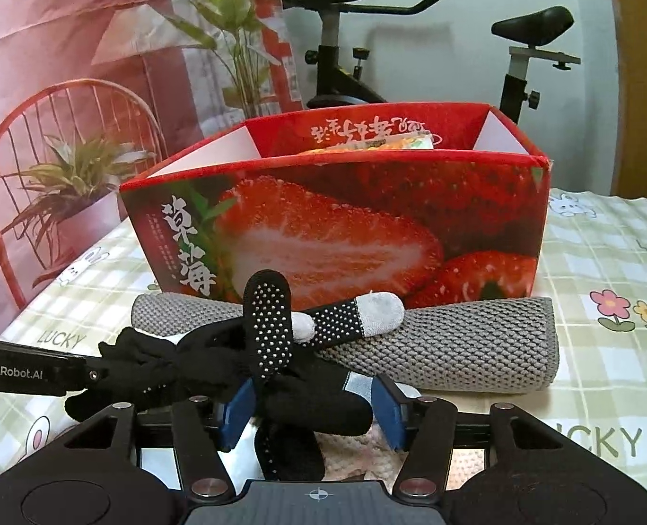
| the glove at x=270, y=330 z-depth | 14.8 centimetres |
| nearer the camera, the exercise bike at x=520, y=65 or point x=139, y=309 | Point x=139, y=309 |
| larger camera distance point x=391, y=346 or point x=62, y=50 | Point x=62, y=50 |
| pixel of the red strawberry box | x=331, y=217 |
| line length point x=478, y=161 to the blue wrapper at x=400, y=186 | Not in the image |
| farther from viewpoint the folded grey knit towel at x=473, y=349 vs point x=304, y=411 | The folded grey knit towel at x=473, y=349 |
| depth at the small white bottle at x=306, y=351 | Not found |
